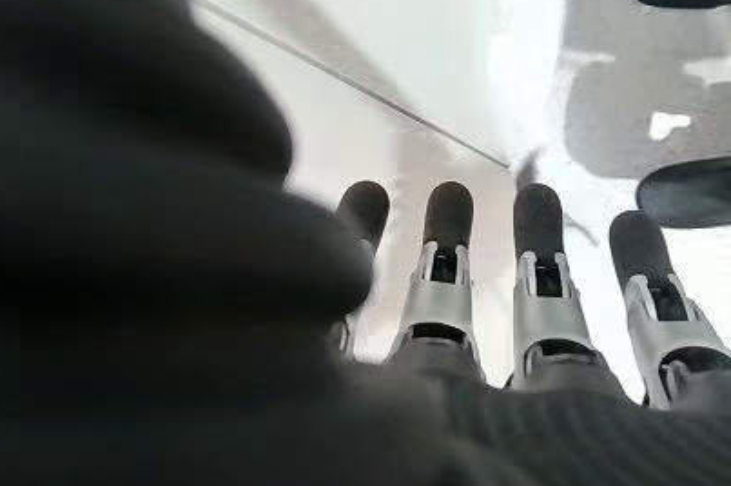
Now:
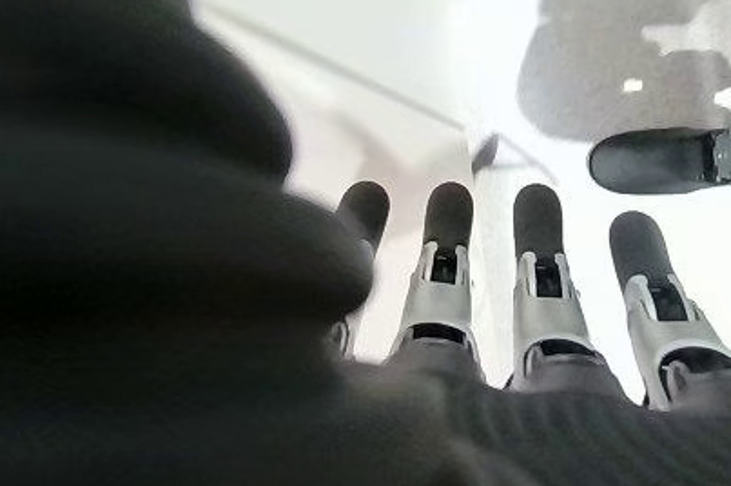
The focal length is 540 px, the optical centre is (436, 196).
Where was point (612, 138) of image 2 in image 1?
[658, 172]
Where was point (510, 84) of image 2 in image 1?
[551, 123]
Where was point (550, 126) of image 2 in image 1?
[595, 162]
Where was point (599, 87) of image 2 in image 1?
[641, 123]
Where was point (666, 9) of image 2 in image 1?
[702, 44]
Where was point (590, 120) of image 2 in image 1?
[634, 155]
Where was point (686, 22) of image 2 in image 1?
[723, 54]
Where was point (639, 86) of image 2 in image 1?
[681, 119]
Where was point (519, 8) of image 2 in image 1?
[556, 51]
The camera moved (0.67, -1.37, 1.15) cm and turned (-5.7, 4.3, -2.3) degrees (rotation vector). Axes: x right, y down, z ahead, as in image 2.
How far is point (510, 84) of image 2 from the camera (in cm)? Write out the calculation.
Match in image 1: (551, 123)
Lens distortion: small
With the camera's turn undone = (551, 123) rotated by (5.7, -4.3, 2.3) degrees = (515, 73)
Shift in y = 73 − 84 = -11 px
Pixels from centre = 73 − 196 = -123 px
Depth = (focal length × move down − pixels from centre × move ahead) / shift = (540 × (-1.37) − (-123) × 1.15) / (-11) = (-739.8 − (-141.45)) / (-11) = -598.35 / (-11) = 54.4 cm
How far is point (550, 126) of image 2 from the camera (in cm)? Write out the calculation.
Match in image 1: (595, 162)
Lens distortion: small
With the camera's turn undone = (595, 162) rotated by (5.7, -4.3, 2.3) degrees = (556, 114)
Shift in y = 114 − 126 = -12 px
Pixels from centre = 114 − 196 = -82 px
Depth = (focal length × move down − pixels from centre × move ahead) / shift = (540 × (-1.37) − (-82) × 1.15) / (-12) = (-739.8 − (-94.3)) / (-12) = -645.5 / (-12) = 53.8 cm
